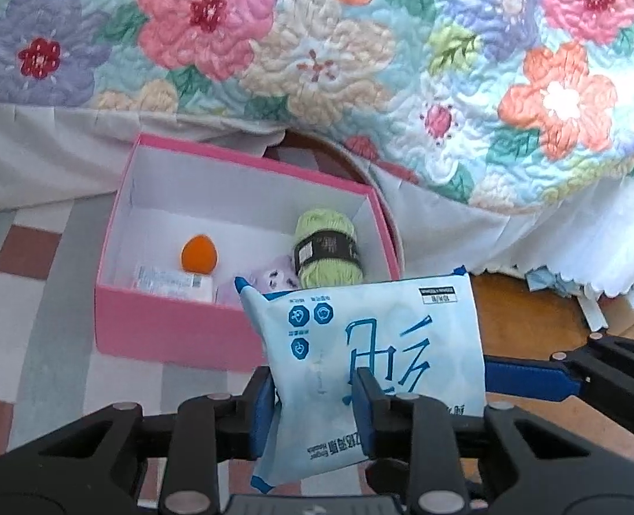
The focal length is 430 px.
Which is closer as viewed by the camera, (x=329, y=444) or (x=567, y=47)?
(x=329, y=444)

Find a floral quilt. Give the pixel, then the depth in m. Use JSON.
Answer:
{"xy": [308, 35], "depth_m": 0.386}

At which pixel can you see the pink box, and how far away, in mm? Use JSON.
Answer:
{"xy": [169, 331], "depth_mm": 341}

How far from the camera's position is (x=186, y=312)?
0.32 metres

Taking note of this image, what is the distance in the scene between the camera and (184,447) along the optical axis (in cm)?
7.5

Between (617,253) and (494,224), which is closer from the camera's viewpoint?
(494,224)

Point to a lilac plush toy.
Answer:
(273, 281)

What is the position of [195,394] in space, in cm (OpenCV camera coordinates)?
(-11.4, 12.8, 37.8)

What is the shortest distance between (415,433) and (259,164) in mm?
420

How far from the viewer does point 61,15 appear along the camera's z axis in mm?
312

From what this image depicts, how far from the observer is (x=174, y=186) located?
47.6 centimetres

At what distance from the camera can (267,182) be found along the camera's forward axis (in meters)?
0.49

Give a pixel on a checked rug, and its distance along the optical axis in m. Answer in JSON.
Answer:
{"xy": [18, 325], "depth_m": 0.335}

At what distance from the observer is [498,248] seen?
577 mm

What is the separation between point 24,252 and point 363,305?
15.77 inches

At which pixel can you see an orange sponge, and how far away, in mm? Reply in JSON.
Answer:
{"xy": [199, 254], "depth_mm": 440}

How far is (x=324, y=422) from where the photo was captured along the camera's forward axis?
144 mm

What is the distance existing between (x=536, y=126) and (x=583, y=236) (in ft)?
1.01

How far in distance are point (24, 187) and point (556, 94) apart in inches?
25.04

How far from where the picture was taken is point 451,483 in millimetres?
62

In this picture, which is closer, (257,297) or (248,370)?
(257,297)

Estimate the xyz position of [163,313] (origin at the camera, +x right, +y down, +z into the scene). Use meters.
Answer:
(-0.120, 0.043, 0.321)
